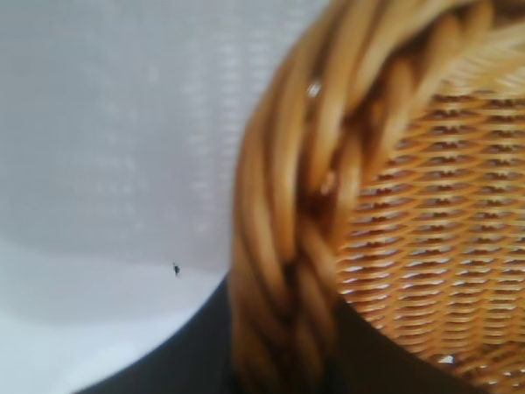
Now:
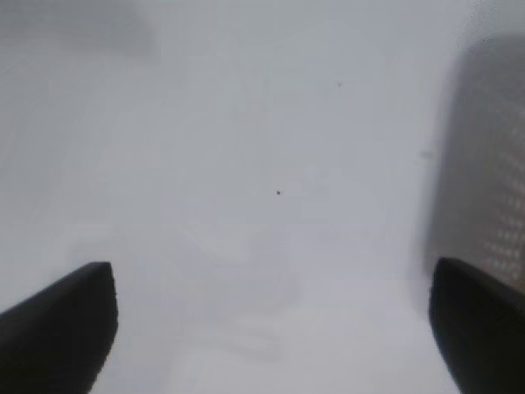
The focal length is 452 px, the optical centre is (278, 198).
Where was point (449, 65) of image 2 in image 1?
out of view
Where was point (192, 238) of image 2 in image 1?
out of view
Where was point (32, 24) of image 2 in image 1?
out of view
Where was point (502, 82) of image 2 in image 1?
out of view
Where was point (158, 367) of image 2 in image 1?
out of view
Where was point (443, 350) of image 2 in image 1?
on the gripper
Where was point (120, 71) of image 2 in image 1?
out of view
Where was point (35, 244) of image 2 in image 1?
out of view
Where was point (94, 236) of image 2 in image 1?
out of view
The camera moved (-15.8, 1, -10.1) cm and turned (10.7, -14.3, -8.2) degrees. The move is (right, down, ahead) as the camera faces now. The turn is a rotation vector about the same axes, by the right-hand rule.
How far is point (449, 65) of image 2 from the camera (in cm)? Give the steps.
Match in image 1: out of view, so can't triangulate
Depth ≈ 27.8 cm
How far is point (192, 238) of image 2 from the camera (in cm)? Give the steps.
Match in image 1: out of view, so can't triangulate
Depth ≈ 31.3 cm
